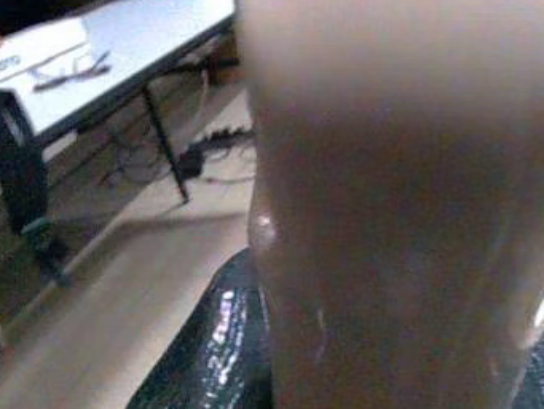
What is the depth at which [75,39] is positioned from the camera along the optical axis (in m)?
1.302

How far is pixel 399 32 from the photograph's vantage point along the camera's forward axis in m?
0.056

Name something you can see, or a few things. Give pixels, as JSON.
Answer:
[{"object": "broom handle", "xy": [455, 147]}]

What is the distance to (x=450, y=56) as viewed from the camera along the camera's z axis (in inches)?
2.16

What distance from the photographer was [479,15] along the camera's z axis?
2.18 inches

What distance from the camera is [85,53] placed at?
1216mm

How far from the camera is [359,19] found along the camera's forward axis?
57 millimetres

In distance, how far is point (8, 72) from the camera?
1.172 m

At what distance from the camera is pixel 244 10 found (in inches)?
2.61

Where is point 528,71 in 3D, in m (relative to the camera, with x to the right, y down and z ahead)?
(0.022, -0.012, 0.056)

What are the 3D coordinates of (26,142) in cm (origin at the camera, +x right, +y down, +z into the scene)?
(-26.8, -6.7, 72.4)
